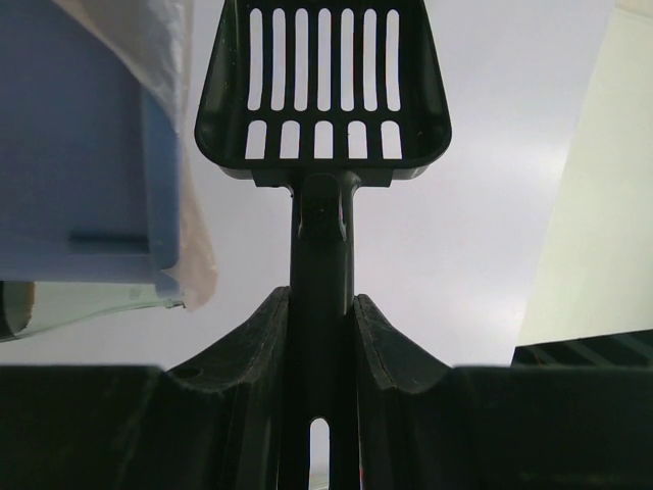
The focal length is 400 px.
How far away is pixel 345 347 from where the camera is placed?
12.0cm

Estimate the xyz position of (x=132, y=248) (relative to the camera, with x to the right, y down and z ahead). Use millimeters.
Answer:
(-67, 1, 137)

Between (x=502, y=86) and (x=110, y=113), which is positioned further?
(x=502, y=86)

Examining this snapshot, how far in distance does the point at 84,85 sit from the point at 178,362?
55.2 centimetres

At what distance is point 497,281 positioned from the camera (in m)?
0.743

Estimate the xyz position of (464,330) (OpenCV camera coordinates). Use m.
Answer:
(0.261, 0.163, 0.759)

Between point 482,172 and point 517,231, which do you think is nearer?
point 482,172

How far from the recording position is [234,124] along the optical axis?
0.182 metres

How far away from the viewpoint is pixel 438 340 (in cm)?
74.5

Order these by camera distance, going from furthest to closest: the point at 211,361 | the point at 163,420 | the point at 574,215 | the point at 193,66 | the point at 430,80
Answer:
1. the point at 574,215
2. the point at 193,66
3. the point at 430,80
4. the point at 211,361
5. the point at 163,420

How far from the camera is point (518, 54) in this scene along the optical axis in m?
0.595

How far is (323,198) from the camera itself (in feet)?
0.446

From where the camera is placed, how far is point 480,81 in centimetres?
58.8

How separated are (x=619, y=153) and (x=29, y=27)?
101.6 cm

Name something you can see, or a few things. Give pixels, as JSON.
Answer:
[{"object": "scoop", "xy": [321, 87]}]

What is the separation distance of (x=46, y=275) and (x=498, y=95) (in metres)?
0.633

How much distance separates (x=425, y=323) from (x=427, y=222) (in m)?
0.194

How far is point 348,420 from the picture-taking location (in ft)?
0.369
